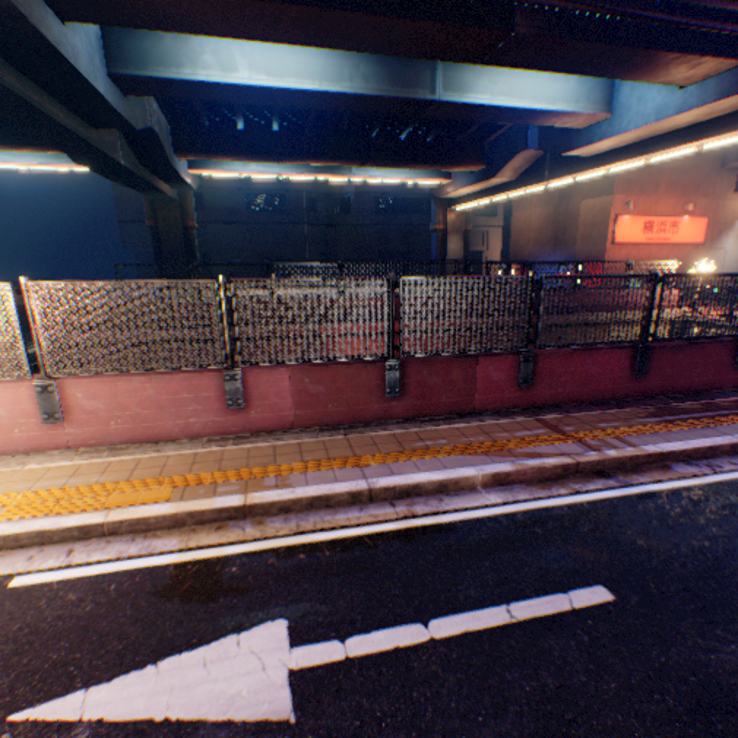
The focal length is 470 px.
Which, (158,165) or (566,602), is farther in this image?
(158,165)

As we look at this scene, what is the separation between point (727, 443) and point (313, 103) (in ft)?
55.5

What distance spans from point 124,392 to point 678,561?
6.88 metres

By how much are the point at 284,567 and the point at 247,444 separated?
2.71 m

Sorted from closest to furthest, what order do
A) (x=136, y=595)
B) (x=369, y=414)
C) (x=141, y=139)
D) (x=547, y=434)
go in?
(x=136, y=595) < (x=547, y=434) < (x=369, y=414) < (x=141, y=139)

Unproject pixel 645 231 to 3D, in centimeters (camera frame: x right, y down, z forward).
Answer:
(1695, -828, 2843)

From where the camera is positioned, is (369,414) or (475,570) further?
(369,414)

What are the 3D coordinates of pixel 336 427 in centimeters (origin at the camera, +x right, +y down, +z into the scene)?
(-48, 93, 720)

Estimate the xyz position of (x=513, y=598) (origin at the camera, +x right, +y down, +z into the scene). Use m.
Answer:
(1.23, 1.95, 3.75)

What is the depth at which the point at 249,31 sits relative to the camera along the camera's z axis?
40.2ft

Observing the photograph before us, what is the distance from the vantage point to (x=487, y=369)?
766cm

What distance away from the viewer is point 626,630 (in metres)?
3.36

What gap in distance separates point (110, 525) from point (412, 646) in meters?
3.35

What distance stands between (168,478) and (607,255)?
97.1 feet

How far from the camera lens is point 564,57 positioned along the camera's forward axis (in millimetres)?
13405

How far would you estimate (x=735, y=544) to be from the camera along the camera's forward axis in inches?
172

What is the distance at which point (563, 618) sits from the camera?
138 inches

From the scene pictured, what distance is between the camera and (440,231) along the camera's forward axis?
40.0m

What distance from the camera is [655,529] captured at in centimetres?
467

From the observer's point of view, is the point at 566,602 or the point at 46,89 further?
the point at 46,89

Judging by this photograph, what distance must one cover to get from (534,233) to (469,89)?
67.6 ft

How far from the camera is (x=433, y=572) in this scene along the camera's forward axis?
13.5 feet

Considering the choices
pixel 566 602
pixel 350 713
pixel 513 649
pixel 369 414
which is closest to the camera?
pixel 350 713
